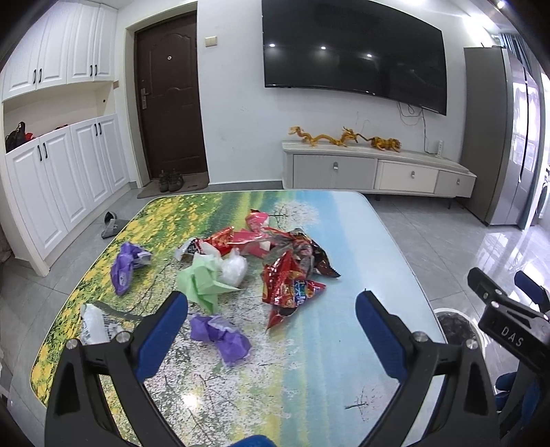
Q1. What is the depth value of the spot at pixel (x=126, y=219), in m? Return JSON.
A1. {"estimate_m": 1.435}

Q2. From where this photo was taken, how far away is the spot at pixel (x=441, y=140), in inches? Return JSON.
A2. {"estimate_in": 52.8}

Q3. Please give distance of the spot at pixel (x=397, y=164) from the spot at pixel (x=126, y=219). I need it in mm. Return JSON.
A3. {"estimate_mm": 2122}

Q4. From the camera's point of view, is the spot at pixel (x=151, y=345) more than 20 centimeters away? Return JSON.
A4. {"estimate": false}

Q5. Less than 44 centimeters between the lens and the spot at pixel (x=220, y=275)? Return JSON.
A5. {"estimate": true}

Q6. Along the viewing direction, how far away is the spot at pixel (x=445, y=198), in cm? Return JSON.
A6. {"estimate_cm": 157.2}

